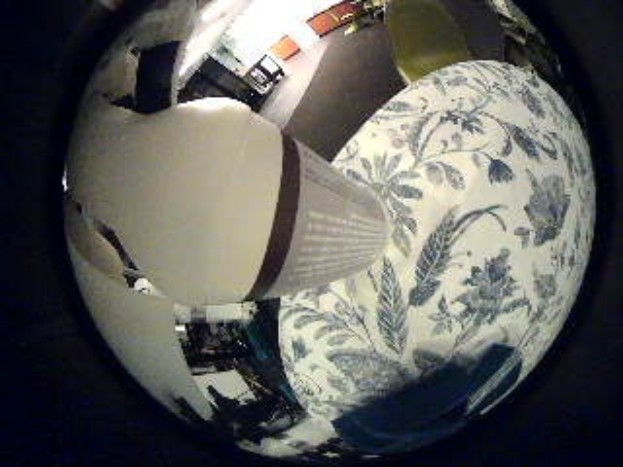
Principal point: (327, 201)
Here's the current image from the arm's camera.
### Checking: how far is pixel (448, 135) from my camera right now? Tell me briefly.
Roughly 143 mm from the viewpoint.

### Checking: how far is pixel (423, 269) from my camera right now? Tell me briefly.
Roughly 123 mm from the viewpoint.

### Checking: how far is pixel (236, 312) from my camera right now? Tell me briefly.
Roughly 293 mm from the viewpoint.

